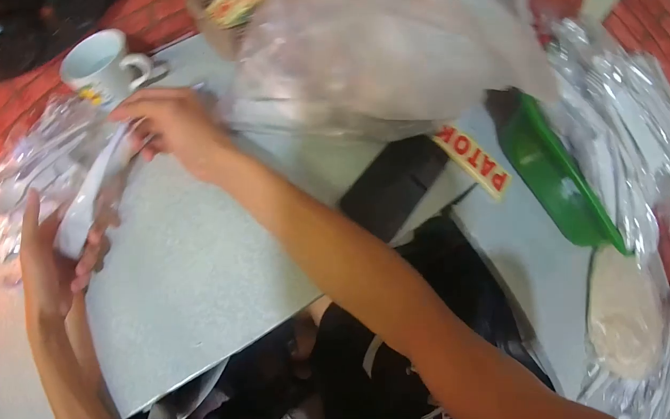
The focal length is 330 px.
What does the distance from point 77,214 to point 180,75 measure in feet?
0.87

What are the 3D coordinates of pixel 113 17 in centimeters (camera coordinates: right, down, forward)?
(-28.3, -28.2, 31.6)

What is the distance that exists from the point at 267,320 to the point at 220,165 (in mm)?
167

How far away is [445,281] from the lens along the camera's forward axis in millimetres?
681

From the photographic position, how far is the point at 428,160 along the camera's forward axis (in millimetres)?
501

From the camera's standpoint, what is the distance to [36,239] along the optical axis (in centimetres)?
21.6

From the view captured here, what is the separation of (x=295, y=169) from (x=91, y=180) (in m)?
0.24

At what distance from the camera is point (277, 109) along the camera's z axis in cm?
31.2

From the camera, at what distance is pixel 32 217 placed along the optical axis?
214 millimetres

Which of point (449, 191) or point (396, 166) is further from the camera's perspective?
point (396, 166)

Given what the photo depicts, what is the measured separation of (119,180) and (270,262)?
0.22 m

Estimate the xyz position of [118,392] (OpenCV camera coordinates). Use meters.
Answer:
(-0.238, 0.199, 0.262)

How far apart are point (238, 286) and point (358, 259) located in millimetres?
135

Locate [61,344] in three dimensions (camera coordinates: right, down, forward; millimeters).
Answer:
(-264, 123, 213)

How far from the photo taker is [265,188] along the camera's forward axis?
307 mm

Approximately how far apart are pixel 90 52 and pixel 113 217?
21.7 centimetres

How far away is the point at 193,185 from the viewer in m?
0.36

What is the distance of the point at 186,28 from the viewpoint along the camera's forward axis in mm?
414

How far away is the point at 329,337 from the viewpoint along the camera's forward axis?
0.49 meters
